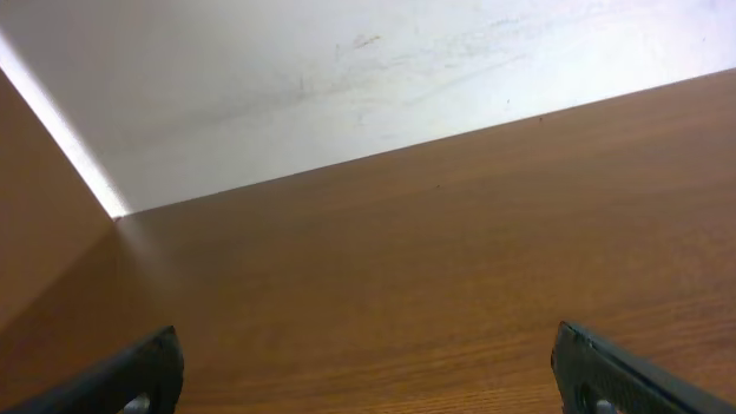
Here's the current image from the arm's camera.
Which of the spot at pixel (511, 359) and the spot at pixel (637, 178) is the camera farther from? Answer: The spot at pixel (637, 178)
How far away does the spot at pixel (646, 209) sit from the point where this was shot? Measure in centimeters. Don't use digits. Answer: Thirty-five centimetres
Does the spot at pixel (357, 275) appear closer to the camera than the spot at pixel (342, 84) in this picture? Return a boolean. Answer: True
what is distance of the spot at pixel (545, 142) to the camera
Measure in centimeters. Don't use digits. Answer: Fifty-one centimetres
